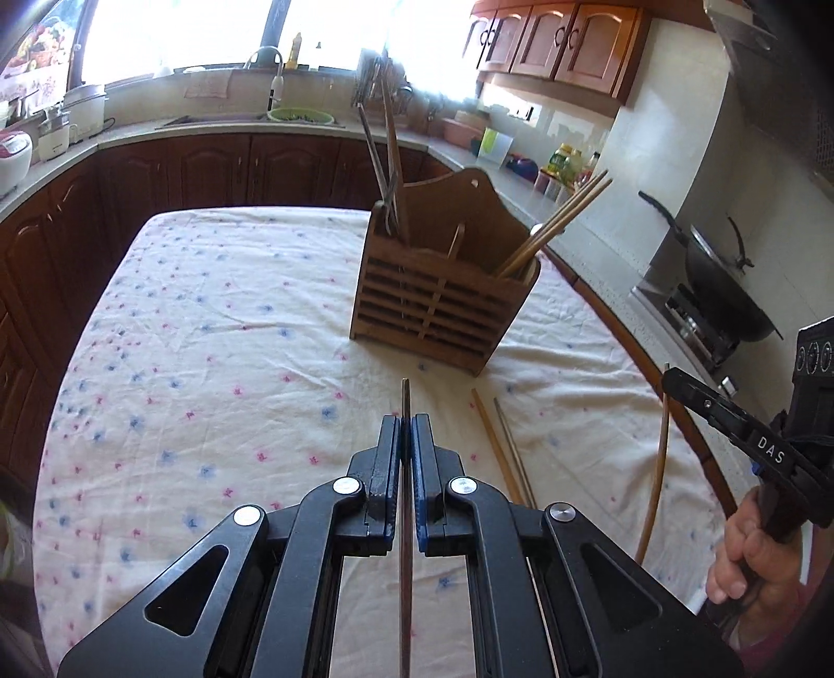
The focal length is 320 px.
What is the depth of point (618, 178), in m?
0.715
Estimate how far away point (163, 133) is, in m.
0.760
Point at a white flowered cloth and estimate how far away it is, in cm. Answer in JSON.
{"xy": [218, 385], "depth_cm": 24.0}
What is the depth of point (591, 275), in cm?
55.2
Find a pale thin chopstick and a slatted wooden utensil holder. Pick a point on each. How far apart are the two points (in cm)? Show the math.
Pale thin chopstick: at (664, 422), depth ≈ 14.8 cm
Slatted wooden utensil holder: at (427, 295), depth ≈ 27.9 cm
Difference across the image ≈ 17.1 cm
Depth difference = 27.9 - 14.8 = 13.1 cm
Total distance = √(difference across the image² + depth difference²) = √(17.1² + 13.1²) = 21.5 cm
